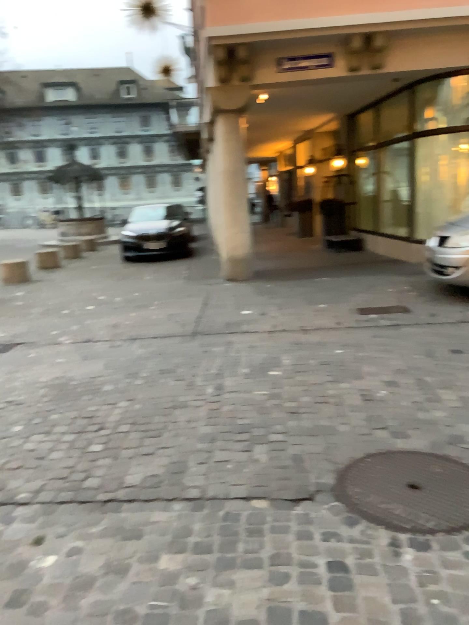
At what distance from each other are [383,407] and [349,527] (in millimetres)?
1222

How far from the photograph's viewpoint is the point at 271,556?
2.01 m

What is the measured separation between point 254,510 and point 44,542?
0.90 meters

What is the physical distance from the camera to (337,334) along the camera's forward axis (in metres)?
4.89

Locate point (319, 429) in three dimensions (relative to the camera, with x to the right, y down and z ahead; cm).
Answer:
(50, 72, 305)

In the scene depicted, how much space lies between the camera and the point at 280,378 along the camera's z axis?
12.7 feet

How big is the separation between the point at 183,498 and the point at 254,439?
2.12ft

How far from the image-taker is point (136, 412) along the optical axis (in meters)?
3.45

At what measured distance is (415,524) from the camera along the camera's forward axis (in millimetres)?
2158

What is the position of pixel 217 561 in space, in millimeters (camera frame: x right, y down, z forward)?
(-61, 980, 2000)

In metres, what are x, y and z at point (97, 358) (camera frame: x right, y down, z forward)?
(-1.20, 0.47, 4.62)

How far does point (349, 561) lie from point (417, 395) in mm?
1663

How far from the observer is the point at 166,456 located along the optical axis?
2861 mm

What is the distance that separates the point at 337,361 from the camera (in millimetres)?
4148

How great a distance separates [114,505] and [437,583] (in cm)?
141

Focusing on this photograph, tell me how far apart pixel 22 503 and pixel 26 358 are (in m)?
2.42

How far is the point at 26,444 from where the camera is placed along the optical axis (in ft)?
10.2

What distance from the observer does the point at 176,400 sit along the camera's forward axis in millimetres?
3609
